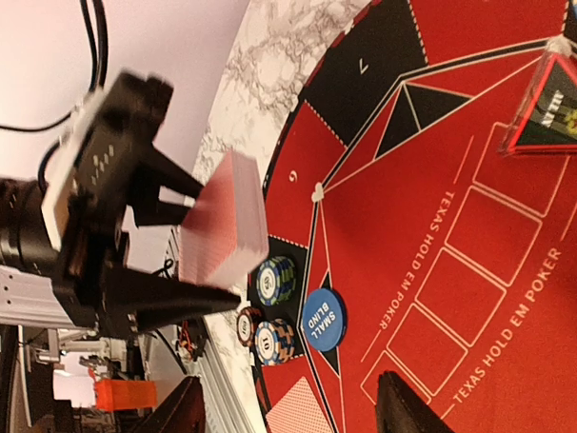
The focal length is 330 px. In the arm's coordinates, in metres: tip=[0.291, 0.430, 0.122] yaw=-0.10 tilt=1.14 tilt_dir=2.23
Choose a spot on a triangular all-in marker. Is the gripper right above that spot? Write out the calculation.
Triangular all-in marker: at (556, 121)
Spot straight below the gripper: (455, 350)
Error right in the image ~ 0.077 m
Error up in the image ~ 0.100 m
Image right, in the arm's axes = (cos(yaw), sin(yaw)) = (cos(-0.10), sin(-0.10)) = (0.995, -0.100)
Image up, in the arm's axes = (-sin(yaw), cos(yaw)) = (0.100, 0.995)
Move = error right * image right + error up * image up = 0.077 * (0.995, -0.100) + 0.100 * (0.100, 0.995) = (0.087, 0.092) m
Goal = tip + move = (0.291, 0.430) + (0.087, 0.092) = (0.378, 0.522) m
Distance to move = sqrt(0.087**2 + 0.092**2) = 0.127 m
Lined up (within 0.02 m)? 0.127 >= 0.02, so no
